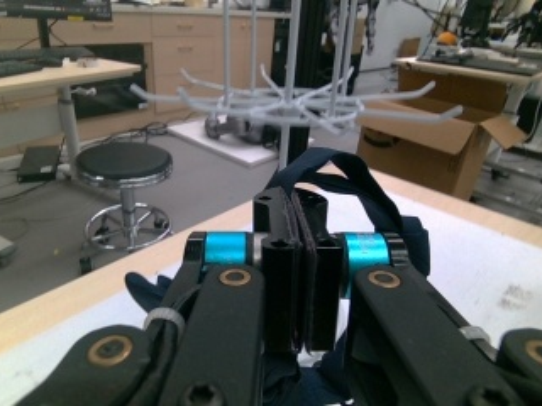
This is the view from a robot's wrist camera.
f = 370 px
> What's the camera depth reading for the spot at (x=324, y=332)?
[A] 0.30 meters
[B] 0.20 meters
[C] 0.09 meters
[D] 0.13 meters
[C]
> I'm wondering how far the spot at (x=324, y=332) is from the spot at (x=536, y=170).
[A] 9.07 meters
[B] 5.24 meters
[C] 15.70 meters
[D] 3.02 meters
[D]
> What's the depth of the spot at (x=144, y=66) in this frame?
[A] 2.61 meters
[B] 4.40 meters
[A]
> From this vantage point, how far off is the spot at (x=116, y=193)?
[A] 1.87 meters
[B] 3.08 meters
[A]
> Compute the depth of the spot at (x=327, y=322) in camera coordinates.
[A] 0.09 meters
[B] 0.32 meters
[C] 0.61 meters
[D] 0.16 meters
[A]
